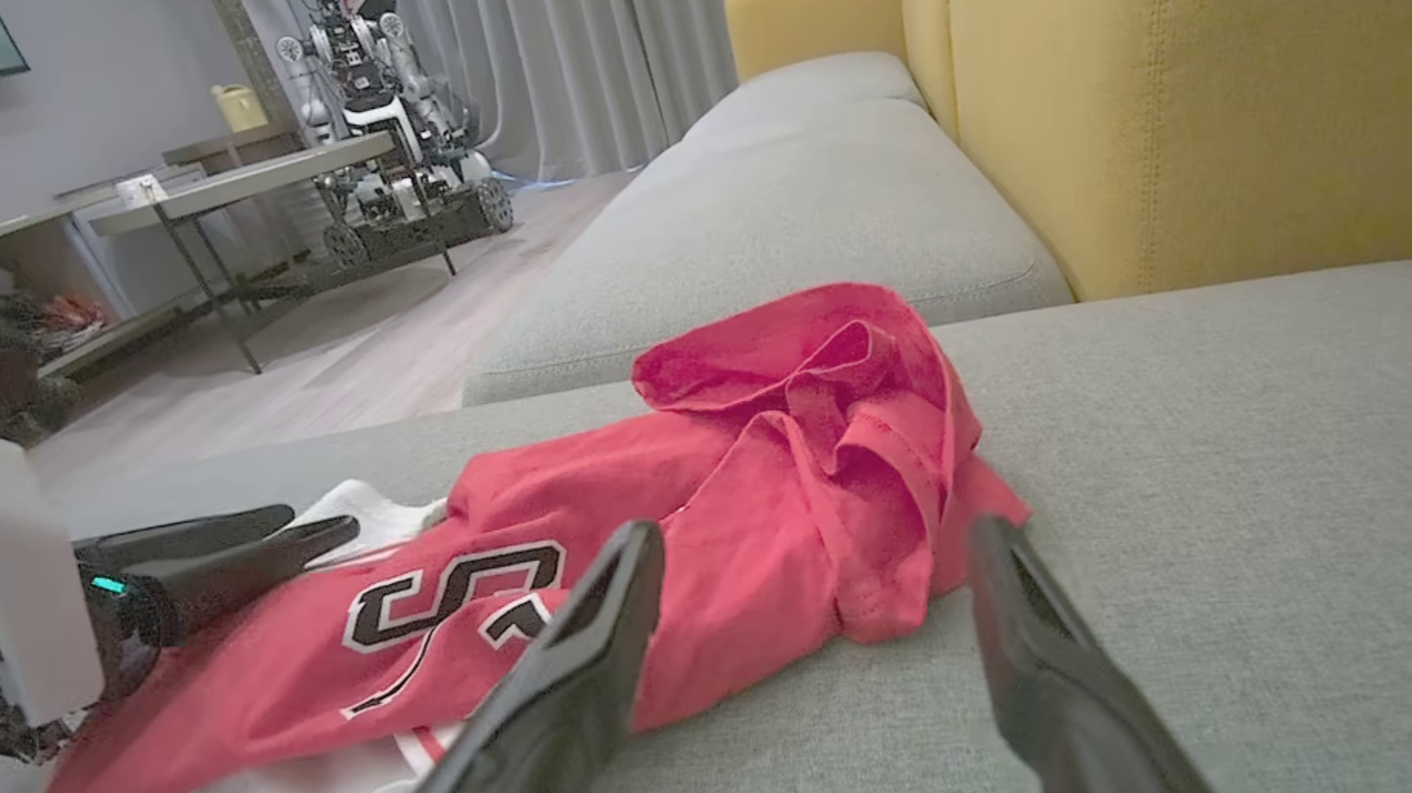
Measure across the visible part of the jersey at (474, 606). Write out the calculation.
Physical span ≈ 30.6 cm
Edges: (60, 765), (973, 416)
Span in the image = √((973 − 60)² + (765 − 416)²) = 977 px
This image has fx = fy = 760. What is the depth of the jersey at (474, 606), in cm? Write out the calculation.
Distance from the camera = focal length × physical span ÷ span in the image = 760 × 30.6 ÷ 977 = 23.8 cm
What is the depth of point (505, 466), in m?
0.282
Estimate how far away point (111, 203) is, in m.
1.810
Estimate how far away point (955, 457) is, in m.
0.249
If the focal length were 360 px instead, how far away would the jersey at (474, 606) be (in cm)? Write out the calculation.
Distance from the camera = focal length × physical span ÷ span in the image = 360 × 30.6 ÷ 977 = 11.3 cm
